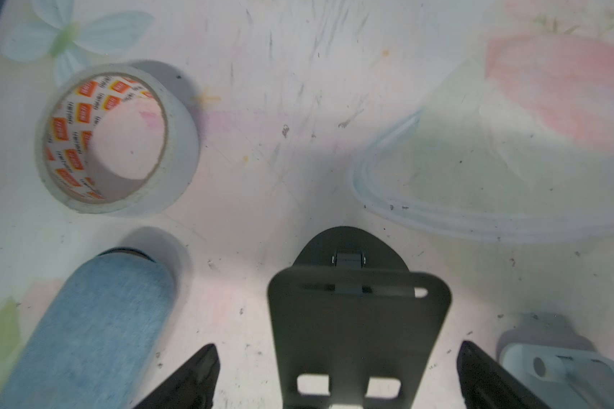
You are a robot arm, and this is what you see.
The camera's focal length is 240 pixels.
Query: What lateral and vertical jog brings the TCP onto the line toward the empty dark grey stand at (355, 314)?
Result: 7 mm right, 26 mm up
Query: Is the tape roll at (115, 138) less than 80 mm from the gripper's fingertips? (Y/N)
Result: N
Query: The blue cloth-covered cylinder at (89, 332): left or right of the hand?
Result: Left
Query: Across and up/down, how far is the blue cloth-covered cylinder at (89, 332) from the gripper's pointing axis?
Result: 134 mm left, 26 mm down
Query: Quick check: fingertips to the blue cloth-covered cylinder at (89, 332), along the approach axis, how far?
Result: 32 mm
